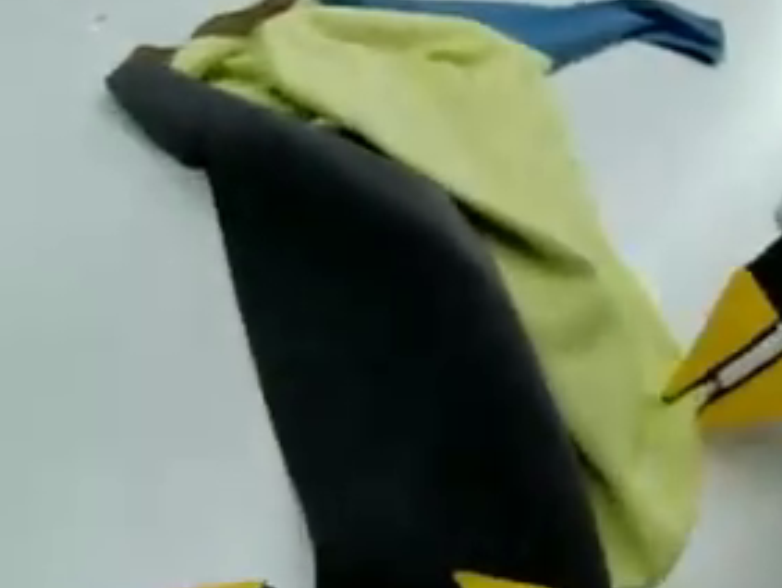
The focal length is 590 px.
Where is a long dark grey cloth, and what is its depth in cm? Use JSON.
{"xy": [422, 439], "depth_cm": 15.3}
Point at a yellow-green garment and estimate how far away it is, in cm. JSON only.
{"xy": [447, 95], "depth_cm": 27.1}
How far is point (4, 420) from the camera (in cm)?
15.8
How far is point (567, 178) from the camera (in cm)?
24.9
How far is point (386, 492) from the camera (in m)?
0.147
